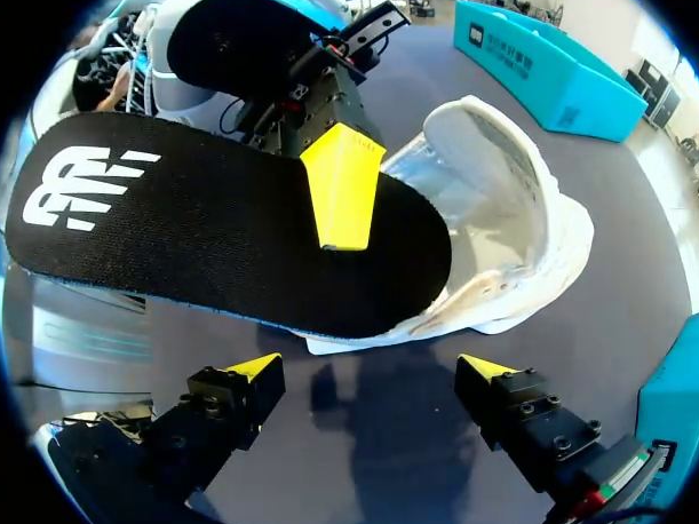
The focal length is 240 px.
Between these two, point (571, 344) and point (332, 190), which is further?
point (571, 344)

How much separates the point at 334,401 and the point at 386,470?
83 mm

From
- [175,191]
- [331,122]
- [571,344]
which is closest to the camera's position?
[175,191]

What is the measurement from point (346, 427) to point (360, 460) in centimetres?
3.6

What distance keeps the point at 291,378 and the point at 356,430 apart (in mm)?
74

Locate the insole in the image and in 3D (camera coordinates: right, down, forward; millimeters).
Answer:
[219, 235], at (-35, -7, 57)

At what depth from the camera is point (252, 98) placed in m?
0.109

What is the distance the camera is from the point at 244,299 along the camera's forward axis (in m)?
0.060

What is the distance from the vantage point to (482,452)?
0.138 metres

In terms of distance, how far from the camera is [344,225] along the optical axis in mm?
76

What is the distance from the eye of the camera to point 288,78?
0.091 meters

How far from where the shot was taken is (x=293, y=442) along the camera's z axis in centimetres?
17.3

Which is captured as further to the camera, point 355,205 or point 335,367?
point 335,367

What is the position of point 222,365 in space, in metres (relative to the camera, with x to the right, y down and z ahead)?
(-0.135, 0.105, 0.209)

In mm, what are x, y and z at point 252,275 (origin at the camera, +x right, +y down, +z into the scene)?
(-27, 3, 63)

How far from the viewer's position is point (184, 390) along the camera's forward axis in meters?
0.207

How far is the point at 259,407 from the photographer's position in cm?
7.7

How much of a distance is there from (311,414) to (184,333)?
0.179 metres
